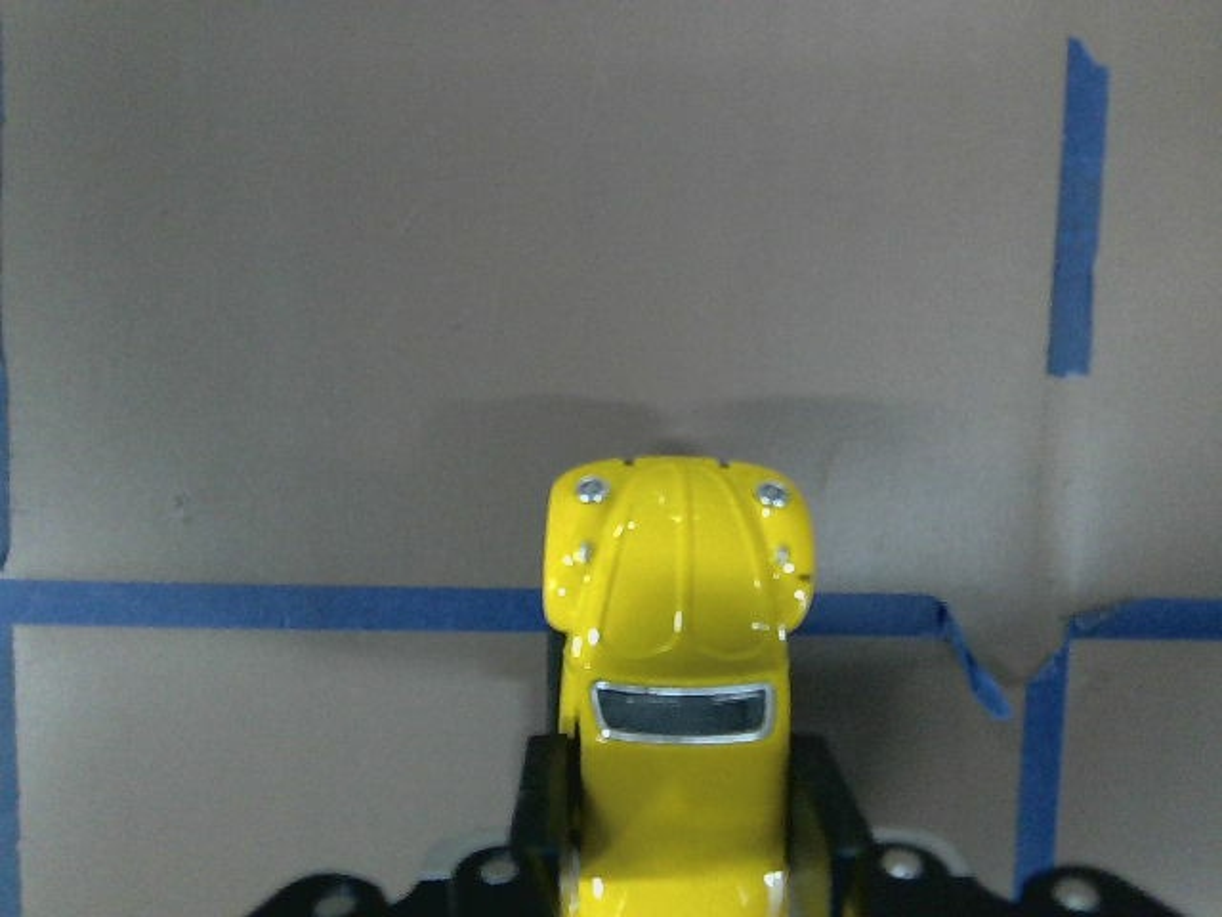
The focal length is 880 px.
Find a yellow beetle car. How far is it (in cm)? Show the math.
Position in the image: (676, 558)
Edges: (560, 686), (787, 686)
Span in the image = 787 - 560 = 227 px
Real span ~ 3.8 cm
Depth = focal length * real span / span in the image = 880 * 3.8 / 227 = 14.7 cm
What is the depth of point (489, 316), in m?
0.199
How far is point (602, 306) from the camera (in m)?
0.200
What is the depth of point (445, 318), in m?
0.198
